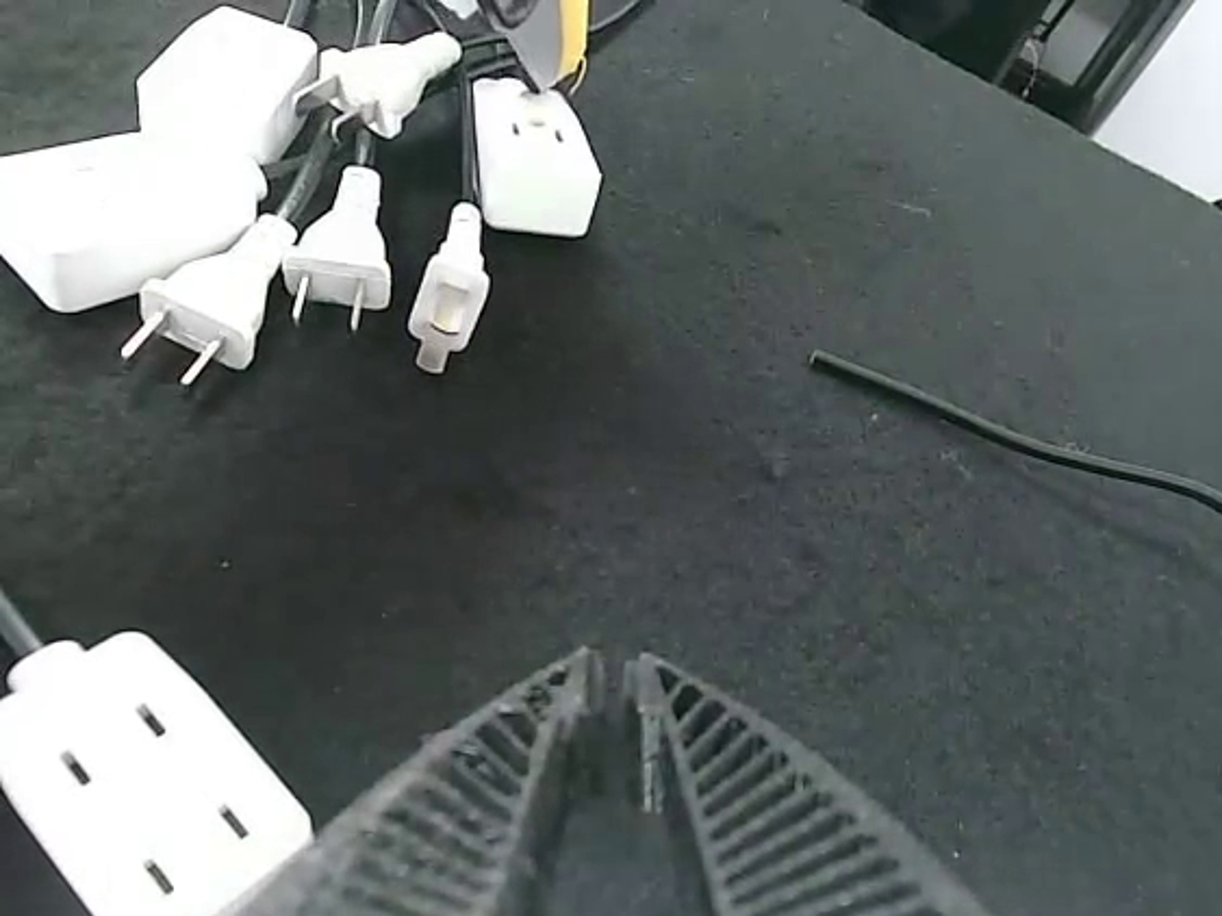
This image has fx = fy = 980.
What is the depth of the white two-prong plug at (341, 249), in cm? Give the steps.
Real size ≈ 2.3 cm
Endpoints: (285, 255), (385, 245)
Apparent size = sqrt((385 - 285)^2 + (255 - 245)^2) = 100 px
Distance from the camera = focal length * real size / apparent size = 980 * 2.3 / 100 = 22.5 cm
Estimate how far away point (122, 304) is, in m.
0.226
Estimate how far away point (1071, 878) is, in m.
0.212
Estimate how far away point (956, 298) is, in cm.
31.2
